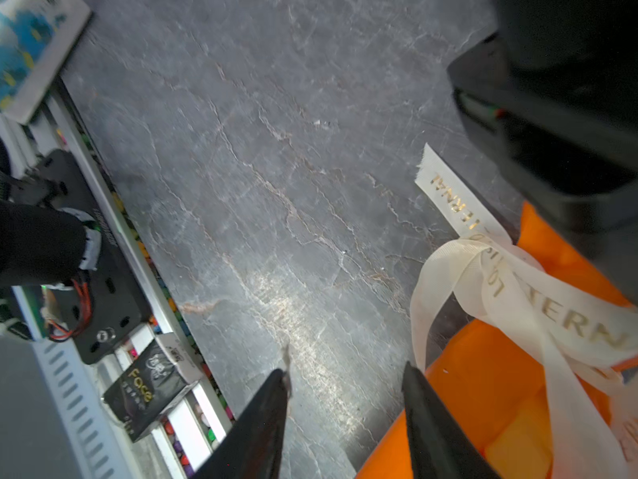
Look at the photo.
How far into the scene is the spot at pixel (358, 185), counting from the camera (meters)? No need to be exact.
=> Approximately 0.23 meters.
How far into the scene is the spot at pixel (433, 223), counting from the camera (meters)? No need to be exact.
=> Approximately 0.21 meters.
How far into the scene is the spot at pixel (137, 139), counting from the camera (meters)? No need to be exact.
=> Approximately 0.29 meters.
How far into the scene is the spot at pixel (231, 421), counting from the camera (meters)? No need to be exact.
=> Approximately 0.24 meters.
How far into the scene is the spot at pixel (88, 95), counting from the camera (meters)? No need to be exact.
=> Approximately 0.31 meters.
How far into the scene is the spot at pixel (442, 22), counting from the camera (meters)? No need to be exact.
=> Approximately 0.22 meters.
